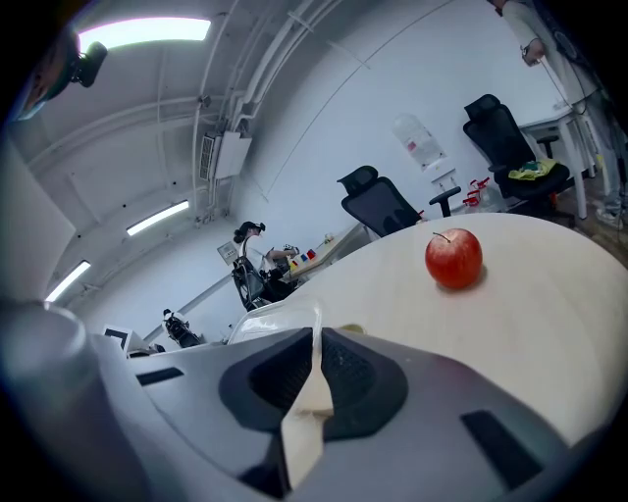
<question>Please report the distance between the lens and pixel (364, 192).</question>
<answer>It's 103.9 centimetres away.</answer>
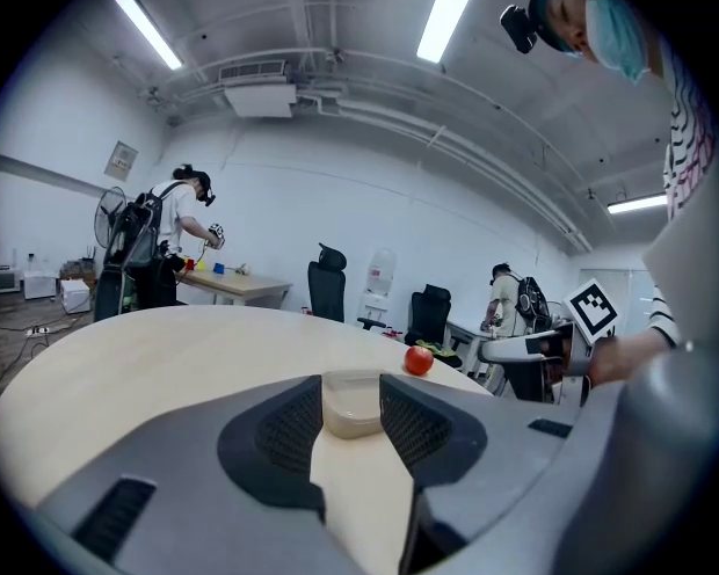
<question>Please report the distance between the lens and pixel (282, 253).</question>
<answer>It's 200.8 centimetres away.</answer>
